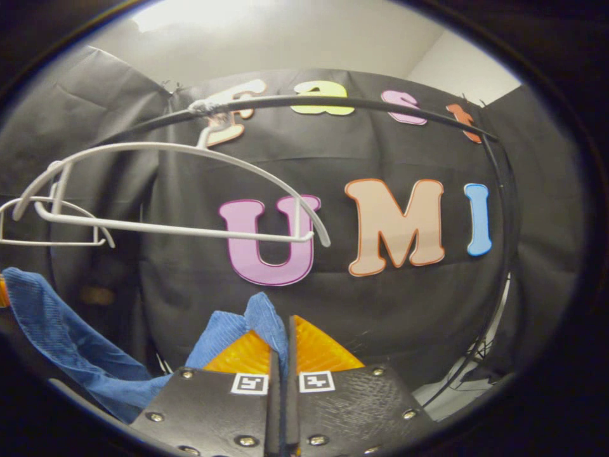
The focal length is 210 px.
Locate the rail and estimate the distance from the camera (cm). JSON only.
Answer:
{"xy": [356, 101], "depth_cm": 21.1}

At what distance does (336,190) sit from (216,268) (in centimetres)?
43.9

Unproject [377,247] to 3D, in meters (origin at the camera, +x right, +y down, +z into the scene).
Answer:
(0.210, 0.061, 0.556)

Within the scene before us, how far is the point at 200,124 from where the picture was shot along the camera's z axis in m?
0.614

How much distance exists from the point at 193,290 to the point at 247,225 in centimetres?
29.5

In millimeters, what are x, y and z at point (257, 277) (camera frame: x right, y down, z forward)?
(-133, 158, 553)

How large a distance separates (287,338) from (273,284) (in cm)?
46.3

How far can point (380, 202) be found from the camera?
0.552 meters

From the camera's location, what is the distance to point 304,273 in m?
0.552

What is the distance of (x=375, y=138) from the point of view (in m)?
0.602

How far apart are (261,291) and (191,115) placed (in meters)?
0.516

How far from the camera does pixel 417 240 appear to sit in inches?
22.07

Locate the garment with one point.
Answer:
[65,336]

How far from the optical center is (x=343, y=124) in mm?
610

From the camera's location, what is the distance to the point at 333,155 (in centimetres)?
58.6

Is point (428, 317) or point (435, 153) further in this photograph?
point (435, 153)

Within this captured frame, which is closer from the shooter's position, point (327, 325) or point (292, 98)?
point (292, 98)

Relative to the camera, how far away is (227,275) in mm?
554

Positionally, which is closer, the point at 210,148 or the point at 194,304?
the point at 194,304
